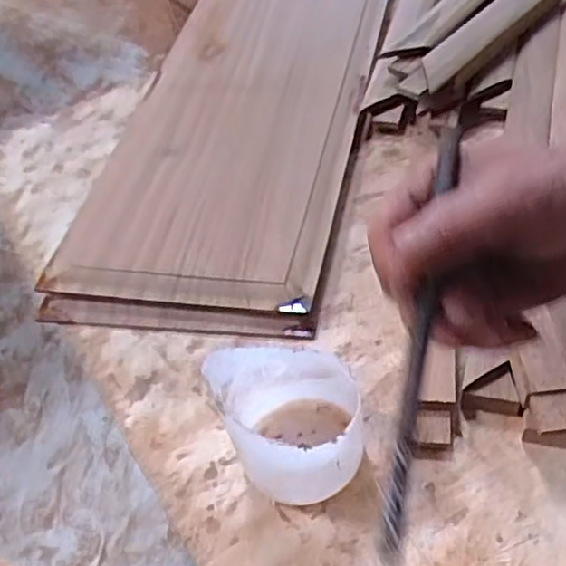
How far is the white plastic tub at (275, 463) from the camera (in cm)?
49.8
